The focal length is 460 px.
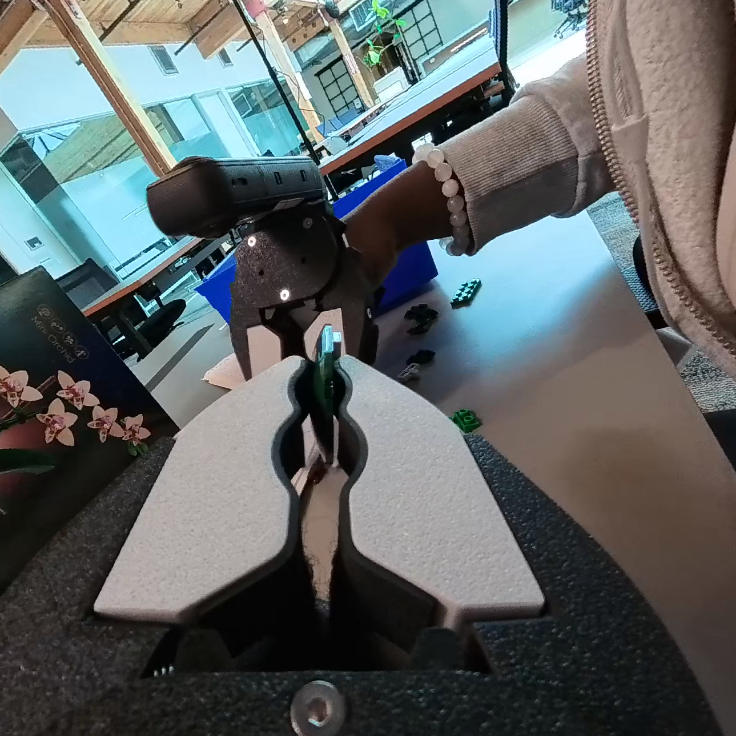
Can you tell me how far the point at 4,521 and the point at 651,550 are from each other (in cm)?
35.0

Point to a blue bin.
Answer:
(409, 269)

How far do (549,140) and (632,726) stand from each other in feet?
1.006

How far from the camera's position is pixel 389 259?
1.032 feet

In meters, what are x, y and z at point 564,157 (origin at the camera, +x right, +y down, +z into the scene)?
(0.115, -0.124, 0.296)

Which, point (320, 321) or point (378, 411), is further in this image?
point (320, 321)

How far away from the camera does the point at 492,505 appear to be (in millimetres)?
81

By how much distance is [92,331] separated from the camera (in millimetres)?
374

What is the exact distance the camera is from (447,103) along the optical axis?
5.509ft

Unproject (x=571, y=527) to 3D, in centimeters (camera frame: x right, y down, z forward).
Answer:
(3.3, 2.6, 7.8)

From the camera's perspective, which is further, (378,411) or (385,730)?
(378,411)

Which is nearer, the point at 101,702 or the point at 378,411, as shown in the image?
the point at 101,702

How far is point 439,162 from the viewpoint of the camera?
313 millimetres

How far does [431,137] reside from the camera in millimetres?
2070

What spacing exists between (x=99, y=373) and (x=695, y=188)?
1.290 feet

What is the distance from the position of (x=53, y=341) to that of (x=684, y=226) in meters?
0.391

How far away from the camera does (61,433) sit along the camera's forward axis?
323 millimetres

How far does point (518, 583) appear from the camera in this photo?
2.66 inches
